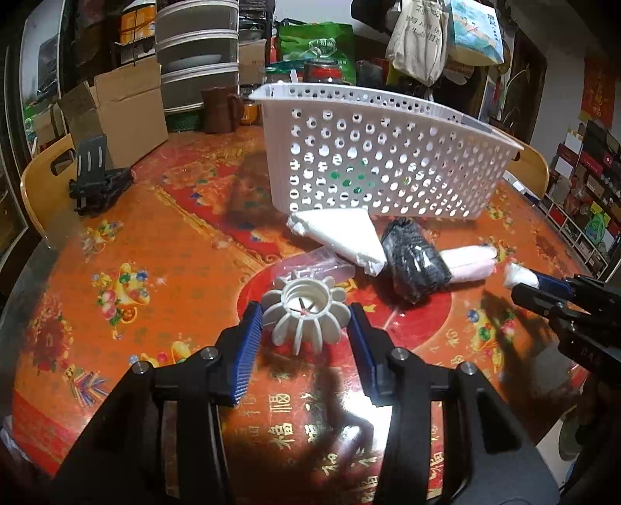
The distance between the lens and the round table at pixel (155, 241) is 8.4 inches.
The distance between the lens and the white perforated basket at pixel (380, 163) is 7.4 inches.
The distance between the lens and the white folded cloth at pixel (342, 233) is 7.6 inches.
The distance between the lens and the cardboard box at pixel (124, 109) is 11.5 inches.
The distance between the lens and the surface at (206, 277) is 7.3 inches.
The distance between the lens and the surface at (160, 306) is 6.3 inches.
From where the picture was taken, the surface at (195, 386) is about 2.2 inches away.
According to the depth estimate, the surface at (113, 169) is 12.0 inches from the camera.
